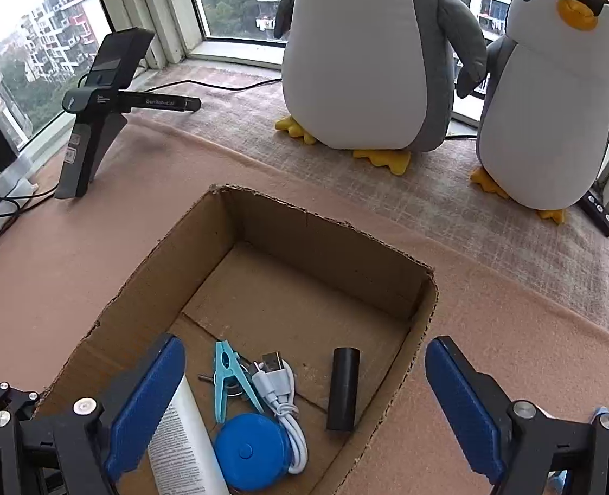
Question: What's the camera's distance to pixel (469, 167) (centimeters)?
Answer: 28.5

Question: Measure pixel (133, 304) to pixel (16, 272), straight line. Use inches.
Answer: 12.1

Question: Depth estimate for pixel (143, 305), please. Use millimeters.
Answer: 213

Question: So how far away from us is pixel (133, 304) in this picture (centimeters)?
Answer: 20.4

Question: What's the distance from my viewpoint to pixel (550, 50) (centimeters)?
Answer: 16.0

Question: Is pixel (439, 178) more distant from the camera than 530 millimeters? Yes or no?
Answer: no

